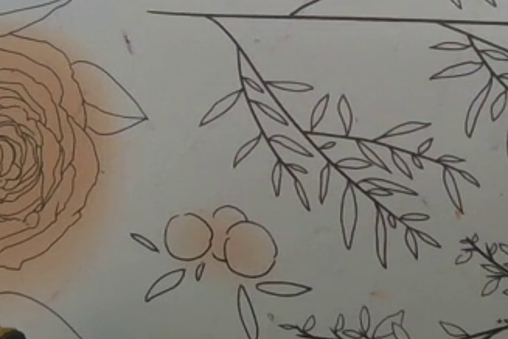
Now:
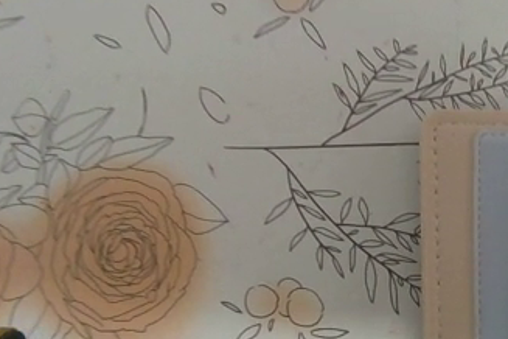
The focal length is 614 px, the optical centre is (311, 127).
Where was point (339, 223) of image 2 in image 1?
[308, 130]
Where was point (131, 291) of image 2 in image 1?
[3, 211]
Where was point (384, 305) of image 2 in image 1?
[366, 253]
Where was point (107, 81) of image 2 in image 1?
out of view
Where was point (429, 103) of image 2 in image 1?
out of view
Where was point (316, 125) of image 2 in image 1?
out of view
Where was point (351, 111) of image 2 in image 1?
out of view
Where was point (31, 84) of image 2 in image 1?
out of view
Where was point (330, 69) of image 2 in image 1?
out of view
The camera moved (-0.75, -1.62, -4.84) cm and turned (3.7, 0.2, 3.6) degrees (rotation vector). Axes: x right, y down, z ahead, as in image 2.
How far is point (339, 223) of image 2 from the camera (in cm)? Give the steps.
In image 1: (308, 130)
Lens distortion: small
With the camera's turn undone = (308, 130) rotated by (-3.7, -0.2, -3.6) degrees = (307, 170)
Disparity in y = 170 - 223 = -53 px
Pixels from centre = 170 - 127 = 43 px
Depth = (focal length × move down - pixels from centre × move ahead) / disparity = (614 × (-1.62) - 43 × (-4.84)) / (-53) = (-994.68 - (-208.12)) / (-53) = -786.56 / (-53) = 14.8 cm
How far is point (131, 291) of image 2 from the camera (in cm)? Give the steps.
In image 1: (3, 211)
Lens distortion: small
With the camera's turn undone = (3, 211) rotated by (-3.7, -0.2, -3.6) degrees = (4, 272)
Disparity in x = 4 - 131 = -127 px
Pixels from centre = 4 - 311 = -307 px
Depth = (focal length × move right - pixels from centre × move ahead) / disparity = (614 × (-0.75) - (-307) × (-4.84)) / (-127) = (-460.5 - 1485.88) / (-127) = -1946.38 / (-127) = 15.3 cm
